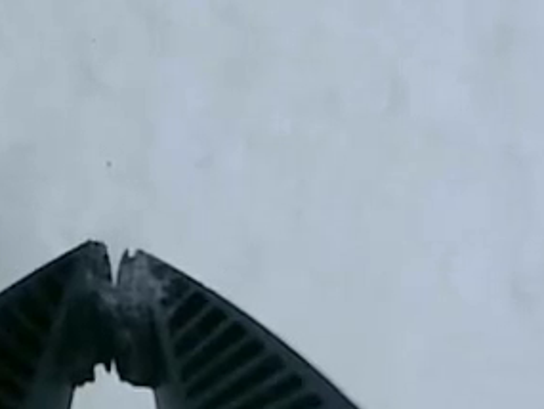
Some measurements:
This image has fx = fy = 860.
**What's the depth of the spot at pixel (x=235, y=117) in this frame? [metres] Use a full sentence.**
The distance from the camera to the spot at pixel (x=235, y=117) is 0.174 metres.

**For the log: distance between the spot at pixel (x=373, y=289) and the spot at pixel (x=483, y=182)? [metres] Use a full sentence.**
The spot at pixel (x=483, y=182) lies at a distance from the spot at pixel (x=373, y=289) of about 0.038 metres.

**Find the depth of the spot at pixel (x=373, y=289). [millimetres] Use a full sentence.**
The camera is separated from the spot at pixel (x=373, y=289) by 178 millimetres.

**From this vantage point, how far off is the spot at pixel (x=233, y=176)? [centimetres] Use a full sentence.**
In this image, the depth of the spot at pixel (x=233, y=176) is roughly 17.1 centimetres.

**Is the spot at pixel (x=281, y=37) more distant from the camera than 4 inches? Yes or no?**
yes

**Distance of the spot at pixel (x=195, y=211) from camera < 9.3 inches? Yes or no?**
yes

